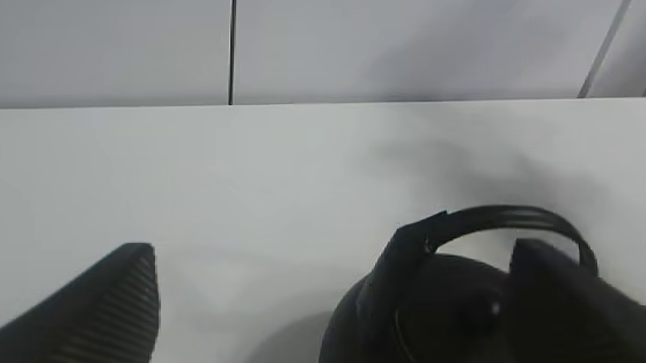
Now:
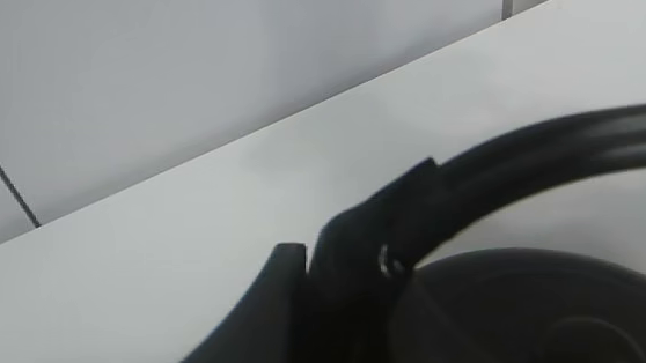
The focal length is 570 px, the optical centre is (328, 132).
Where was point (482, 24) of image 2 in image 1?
[563, 92]
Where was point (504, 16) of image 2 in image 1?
[579, 95]
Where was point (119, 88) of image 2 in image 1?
[320, 36]
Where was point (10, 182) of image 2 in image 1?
[231, 67]
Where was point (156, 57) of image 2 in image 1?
[351, 26]
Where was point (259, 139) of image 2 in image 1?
[385, 106]
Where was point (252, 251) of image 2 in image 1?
[369, 168]
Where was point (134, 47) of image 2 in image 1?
[342, 15]
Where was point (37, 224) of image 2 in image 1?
[230, 101]
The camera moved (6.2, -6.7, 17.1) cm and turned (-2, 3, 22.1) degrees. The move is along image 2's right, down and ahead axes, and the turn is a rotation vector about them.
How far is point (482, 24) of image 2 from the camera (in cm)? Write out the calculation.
Match in image 1: (563, 92)
Lens distortion: small
With the camera's turn undone = (563, 92) rotated by (2, -3, -22.1) degrees = (495, -5)
Parallax in y = -5 − 24 = -29 px
Pixels from centre = -5 − 132 = -137 px
Depth = (focal length × move down − pixels from centre × move ahead) / parallax = (570 × (-6.7) − (-137) × 17.1) / (-29) = (-3819 − (-2342.7)) / (-29) = -1476.3 / (-29) = 50.9 cm
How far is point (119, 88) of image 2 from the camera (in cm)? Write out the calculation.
Match in image 1: (320, 36)
Lens distortion: small
With the camera's turn undone = (320, 36) rotated by (2, -3, -22.1) degrees = (251, 31)
Parallax in x = 251 − 119 = 132 px
Pixels from centre = 251 − 328 = -77 px
Depth = (focal length × move right − pixels from centre × move ahead) / parallax = (570 × 6.2 − (-77) × 17.1) / 132 = (3534 − (-1316.7)) / 132 = 4850.7 / 132 = 36.7 cm
